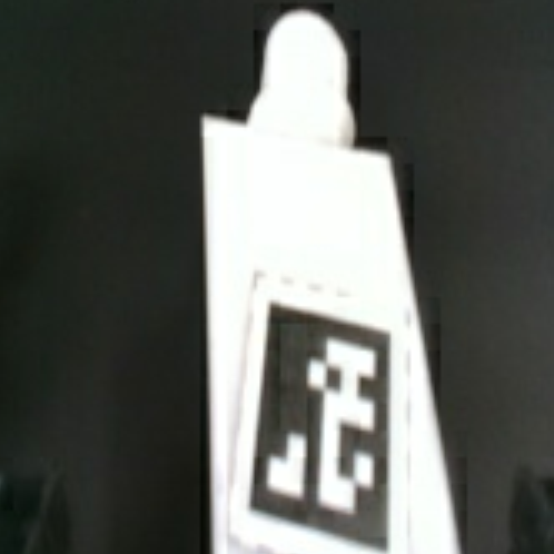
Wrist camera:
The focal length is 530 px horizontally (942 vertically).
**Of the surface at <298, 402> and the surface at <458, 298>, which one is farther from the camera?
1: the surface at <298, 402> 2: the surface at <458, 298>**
2

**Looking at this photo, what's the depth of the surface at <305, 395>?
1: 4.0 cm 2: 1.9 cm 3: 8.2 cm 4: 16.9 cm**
3

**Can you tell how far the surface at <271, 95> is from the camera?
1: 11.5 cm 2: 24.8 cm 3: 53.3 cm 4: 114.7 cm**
1

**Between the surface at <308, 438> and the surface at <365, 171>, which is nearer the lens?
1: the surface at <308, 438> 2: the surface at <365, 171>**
1

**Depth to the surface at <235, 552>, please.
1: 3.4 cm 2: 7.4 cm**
2

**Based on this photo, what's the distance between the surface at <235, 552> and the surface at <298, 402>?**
1.6 cm.

